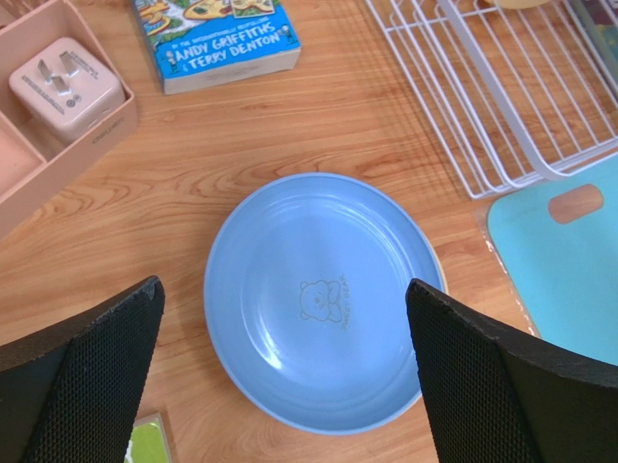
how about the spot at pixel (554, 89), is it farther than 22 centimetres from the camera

yes

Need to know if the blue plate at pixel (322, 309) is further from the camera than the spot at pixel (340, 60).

no

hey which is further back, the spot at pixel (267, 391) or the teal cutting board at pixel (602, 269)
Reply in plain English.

Probably the teal cutting board at pixel (602, 269).

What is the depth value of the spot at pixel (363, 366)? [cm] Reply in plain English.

I'd estimate 33.8 centimetres.

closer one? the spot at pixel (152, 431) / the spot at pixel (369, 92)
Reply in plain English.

The spot at pixel (152, 431) is nearer the lens.

